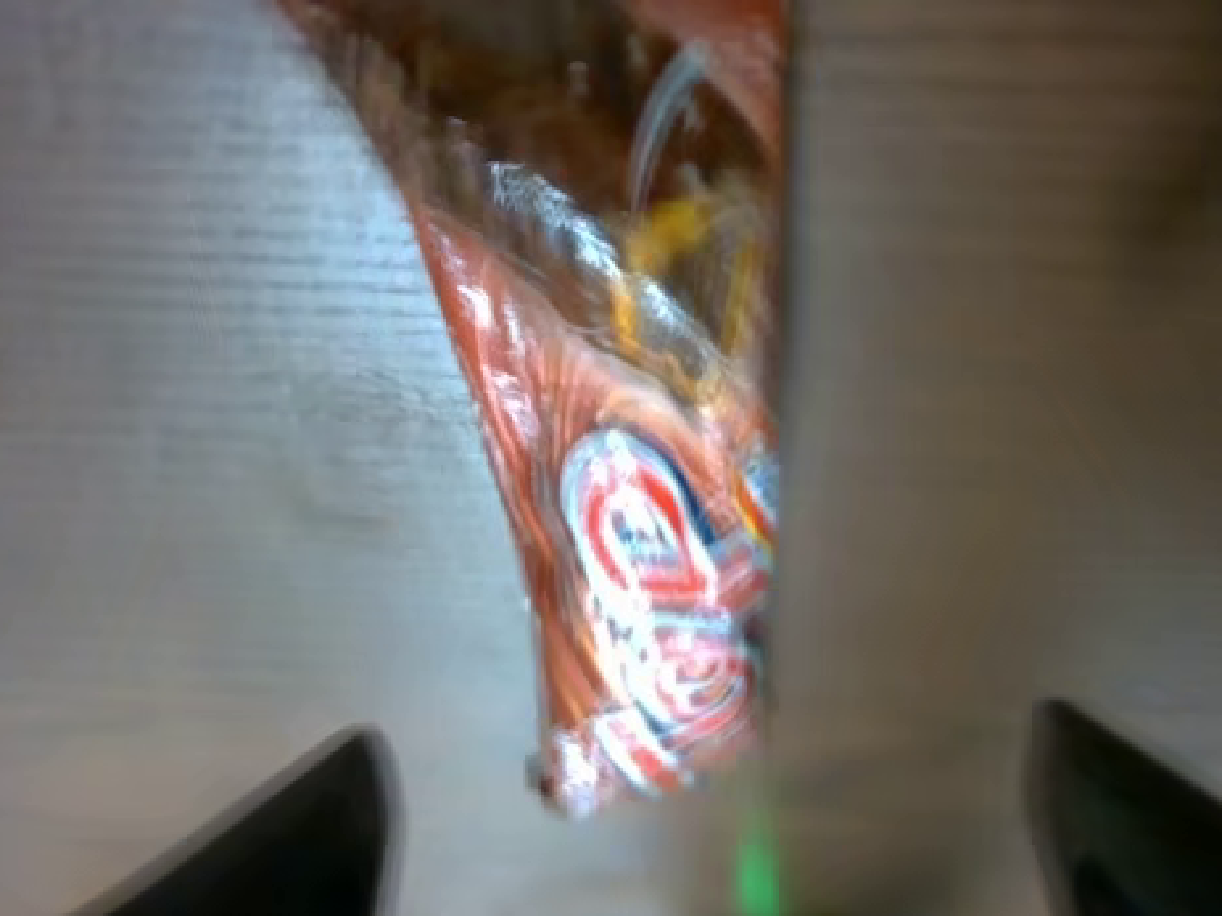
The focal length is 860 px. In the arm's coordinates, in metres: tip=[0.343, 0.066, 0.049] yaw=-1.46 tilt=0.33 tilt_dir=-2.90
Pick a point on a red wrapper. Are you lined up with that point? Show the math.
Red wrapper: at (574, 117)
Spot straight below the gripper: (675, 539)
Error right in the picture ~ -0.011 m
Error up in the picture ~ 0.053 m
Picture right, in the arm's axes = (cos(yaw), sin(yaw)) = (cos(-1.46), sin(-1.46)) = (0.111, -0.994)
Picture up, in the arm's axes = (-sin(yaw), cos(yaw)) = (0.994, 0.111)
Move = error right * picture right + error up * picture up = -0.011 * (0.111, -0.994) + 0.053 * (0.994, 0.111) = (0.051, 0.017) m
Target = tip + move = (0.343, 0.066) + (0.051, 0.017) = (0.394, 0.083) m
Distance to move = sqrt(0.051**2 + 0.017**2) = 0.054 m
Lined up (within 0.02 m)? 0.054 >= 0.02, so no
